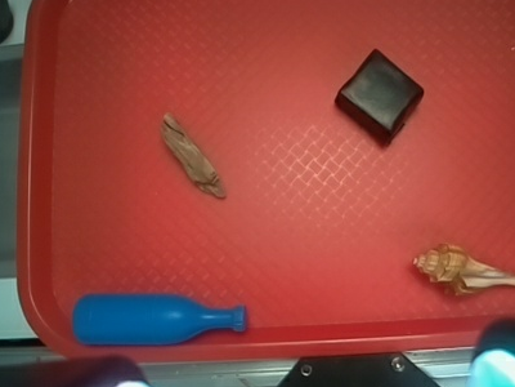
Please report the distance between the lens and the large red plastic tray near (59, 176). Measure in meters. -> Its depth is about 0.307 m.
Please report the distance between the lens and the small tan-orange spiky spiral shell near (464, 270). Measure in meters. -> Its depth is about 0.292 m.
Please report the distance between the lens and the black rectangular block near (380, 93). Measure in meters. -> Its depth is about 0.298 m.
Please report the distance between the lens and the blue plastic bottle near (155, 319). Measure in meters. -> Its depth is about 0.276 m.
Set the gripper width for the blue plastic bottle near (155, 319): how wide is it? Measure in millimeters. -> It's about 33 mm across.
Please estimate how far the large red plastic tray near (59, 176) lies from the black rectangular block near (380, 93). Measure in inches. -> About 9.6 in.
